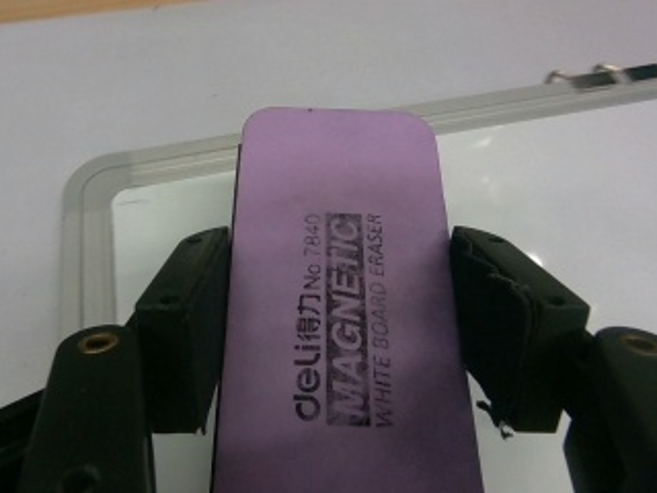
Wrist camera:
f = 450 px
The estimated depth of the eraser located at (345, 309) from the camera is 85 mm.
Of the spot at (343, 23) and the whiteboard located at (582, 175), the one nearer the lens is the whiteboard located at (582, 175).
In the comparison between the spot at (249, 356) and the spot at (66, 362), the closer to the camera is the spot at (66, 362).
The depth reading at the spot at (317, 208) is 94 mm.
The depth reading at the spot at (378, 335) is 84 mm.
